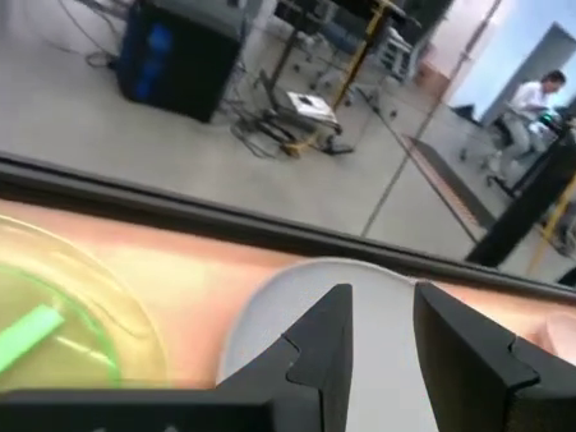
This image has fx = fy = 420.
my fingertips and the grey plate at column 364, row 307, less than 41cm apart?
A. No
B. Yes

B.

